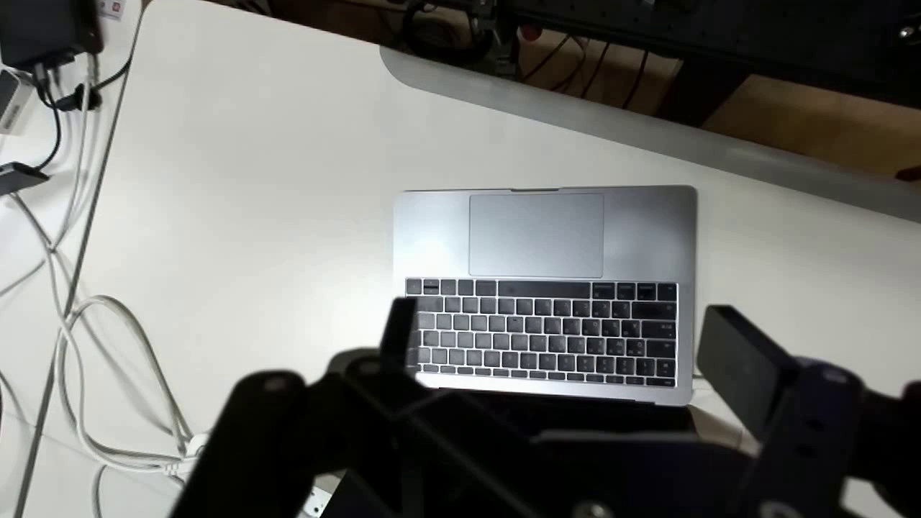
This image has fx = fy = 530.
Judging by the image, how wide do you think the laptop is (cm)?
21
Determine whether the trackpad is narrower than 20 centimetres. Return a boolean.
True
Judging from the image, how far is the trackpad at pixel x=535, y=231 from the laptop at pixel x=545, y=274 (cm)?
5
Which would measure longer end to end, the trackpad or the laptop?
laptop
